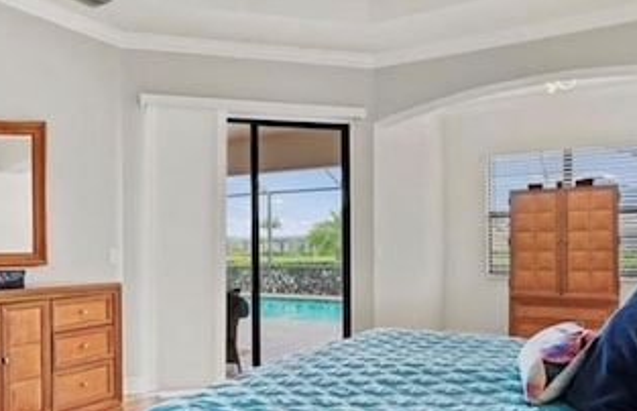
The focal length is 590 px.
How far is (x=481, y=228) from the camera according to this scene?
6559 mm

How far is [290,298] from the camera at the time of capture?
530 cm

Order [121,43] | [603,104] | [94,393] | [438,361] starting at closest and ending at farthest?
[438,361]
[94,393]
[121,43]
[603,104]

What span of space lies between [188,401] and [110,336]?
2332 mm

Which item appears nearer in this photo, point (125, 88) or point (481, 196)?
point (125, 88)

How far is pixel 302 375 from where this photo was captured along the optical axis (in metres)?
2.02

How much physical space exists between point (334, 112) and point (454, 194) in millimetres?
2313

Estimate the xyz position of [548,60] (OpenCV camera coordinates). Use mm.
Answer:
(1625, -1019, 4346)

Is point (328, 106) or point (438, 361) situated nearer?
point (438, 361)

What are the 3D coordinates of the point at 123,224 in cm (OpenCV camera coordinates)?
(-149, 16, 447)

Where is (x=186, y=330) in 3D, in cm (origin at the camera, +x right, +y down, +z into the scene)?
(-104, 99, 459)

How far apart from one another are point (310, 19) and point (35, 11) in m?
1.85

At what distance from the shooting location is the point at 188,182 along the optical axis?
468 centimetres

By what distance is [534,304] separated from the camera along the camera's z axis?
5848 millimetres

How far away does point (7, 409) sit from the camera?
3.13 metres

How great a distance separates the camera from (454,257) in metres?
6.67

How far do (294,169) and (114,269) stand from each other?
5.78ft

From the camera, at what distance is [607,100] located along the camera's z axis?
6.13 meters

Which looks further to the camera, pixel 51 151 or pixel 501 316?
pixel 501 316

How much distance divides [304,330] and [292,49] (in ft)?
8.14

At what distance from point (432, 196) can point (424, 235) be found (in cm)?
52

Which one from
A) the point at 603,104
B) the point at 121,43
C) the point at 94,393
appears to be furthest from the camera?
the point at 603,104

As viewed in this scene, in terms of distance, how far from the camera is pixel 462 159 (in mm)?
6736
